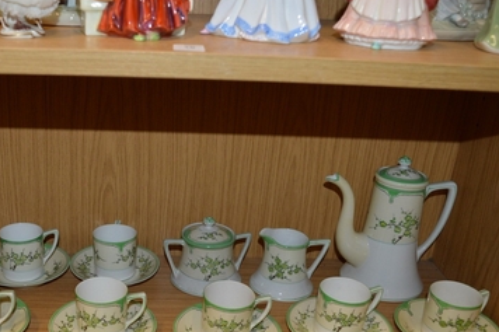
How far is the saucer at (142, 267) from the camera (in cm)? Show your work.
Endpoints: (69, 266), (159, 266)
Real span ≈ 16.9 cm
Apparent span = 159 - 69 = 90 px
Focal length ≈ 620 px
Distance = focal length * real span / apparent span = 620 * 16.9 / 90 = 116.4 cm
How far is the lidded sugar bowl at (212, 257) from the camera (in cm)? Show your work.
Endpoints: (163, 245), (249, 245)
Real span ≈ 15.3 cm
Apparent span = 249 - 163 = 86 px
Distance = focal length * real span / apparent span = 620 * 15.3 / 86 = 110.3 cm
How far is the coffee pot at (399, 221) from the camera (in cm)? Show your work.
Endpoints: (402, 156), (402, 301)
Real span ≈ 25.1 cm
Apparent span = 301 - 156 = 145 px
Distance = focal length * real span / apparent span = 620 * 25.1 / 145 = 107.3 cm
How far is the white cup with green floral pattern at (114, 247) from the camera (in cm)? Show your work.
Endpoints: (116, 221), (116, 279)
Real span ≈ 10.3 cm
Apparent span = 279 - 221 = 58 px
Distance = focal length * real span / apparent span = 620 * 10.3 / 58 = 110.1 cm
